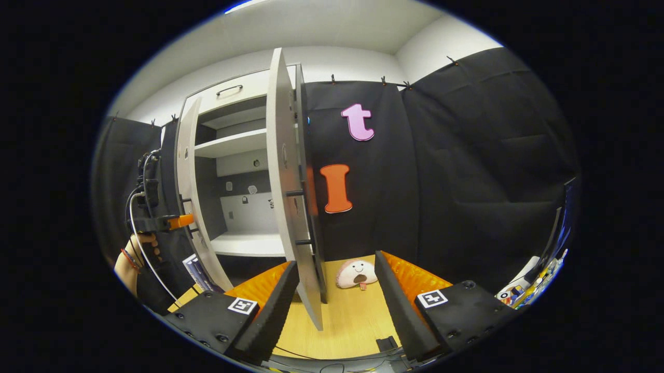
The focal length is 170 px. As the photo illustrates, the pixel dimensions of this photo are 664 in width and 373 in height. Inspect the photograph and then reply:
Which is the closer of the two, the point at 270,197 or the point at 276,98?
the point at 276,98

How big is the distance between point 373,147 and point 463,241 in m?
0.863

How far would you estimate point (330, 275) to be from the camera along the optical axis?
0.842 metres

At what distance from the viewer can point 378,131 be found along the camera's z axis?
3.204ft

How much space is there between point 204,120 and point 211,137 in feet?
0.569

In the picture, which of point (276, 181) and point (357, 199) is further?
point (357, 199)

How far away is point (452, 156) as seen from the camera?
30.70 inches

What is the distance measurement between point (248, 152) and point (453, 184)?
1148 millimetres

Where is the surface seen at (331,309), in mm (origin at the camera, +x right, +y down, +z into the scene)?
(-8, 593, 555)

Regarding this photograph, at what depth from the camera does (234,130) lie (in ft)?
2.324

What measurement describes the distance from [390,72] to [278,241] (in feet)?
5.499

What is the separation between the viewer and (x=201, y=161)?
59.1cm

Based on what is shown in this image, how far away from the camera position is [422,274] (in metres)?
0.094

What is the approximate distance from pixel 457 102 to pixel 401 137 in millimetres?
484

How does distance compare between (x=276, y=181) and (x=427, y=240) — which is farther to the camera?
(x=427, y=240)

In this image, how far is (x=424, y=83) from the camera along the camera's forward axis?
80.9 centimetres

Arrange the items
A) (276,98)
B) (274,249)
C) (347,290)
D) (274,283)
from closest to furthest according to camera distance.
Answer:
(274,283)
(276,98)
(274,249)
(347,290)

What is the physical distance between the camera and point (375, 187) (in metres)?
1.006

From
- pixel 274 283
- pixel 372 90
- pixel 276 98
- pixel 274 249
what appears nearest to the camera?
pixel 274 283

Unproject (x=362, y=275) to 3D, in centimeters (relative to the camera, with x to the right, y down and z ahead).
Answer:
(14.5, 47.7, 71.7)

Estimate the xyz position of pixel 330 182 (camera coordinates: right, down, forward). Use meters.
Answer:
(-0.016, -0.053, 0.976)

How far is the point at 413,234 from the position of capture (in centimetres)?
105.7

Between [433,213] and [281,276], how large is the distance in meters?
1.084
